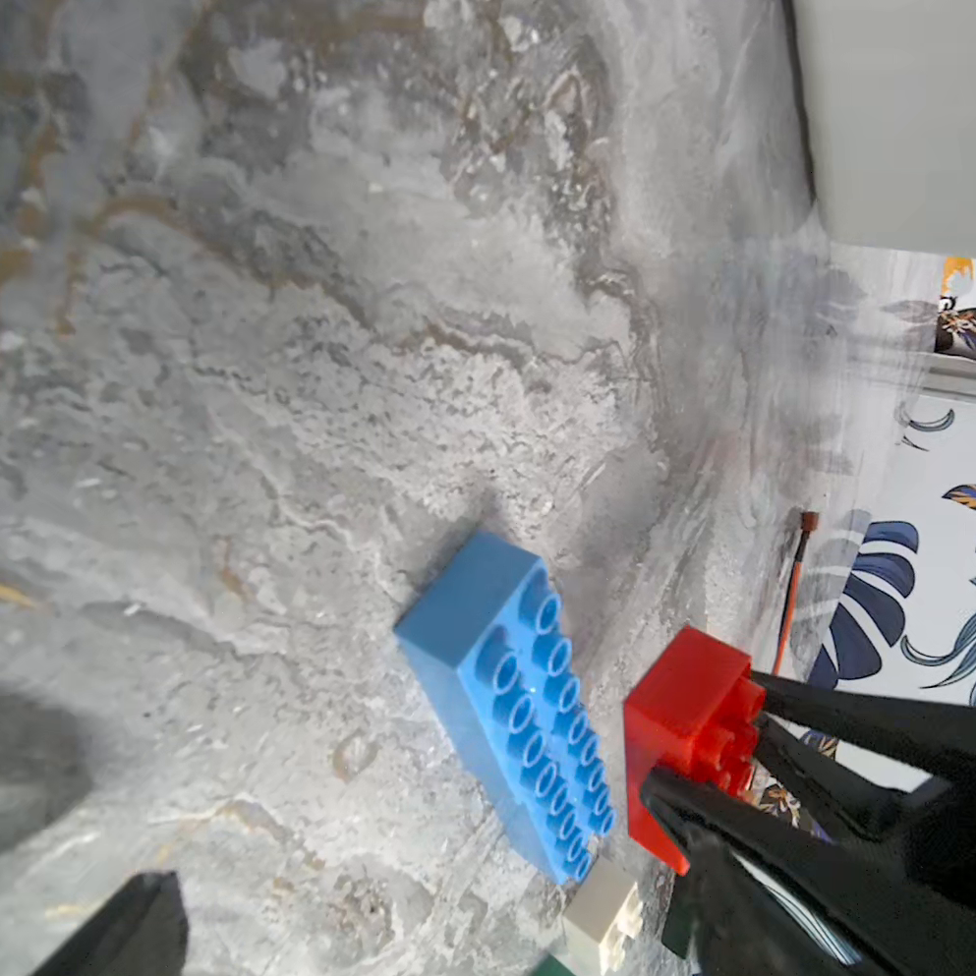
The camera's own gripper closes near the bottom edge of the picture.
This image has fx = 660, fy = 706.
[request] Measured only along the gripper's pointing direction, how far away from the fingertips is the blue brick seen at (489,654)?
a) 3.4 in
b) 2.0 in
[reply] b
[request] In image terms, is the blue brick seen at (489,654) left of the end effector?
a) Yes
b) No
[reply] b
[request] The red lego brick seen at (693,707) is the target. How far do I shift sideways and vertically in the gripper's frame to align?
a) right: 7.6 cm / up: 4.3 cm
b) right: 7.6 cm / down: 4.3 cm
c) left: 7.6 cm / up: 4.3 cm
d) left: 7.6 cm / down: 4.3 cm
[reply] b
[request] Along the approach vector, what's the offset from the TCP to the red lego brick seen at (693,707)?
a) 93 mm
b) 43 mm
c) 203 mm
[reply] a
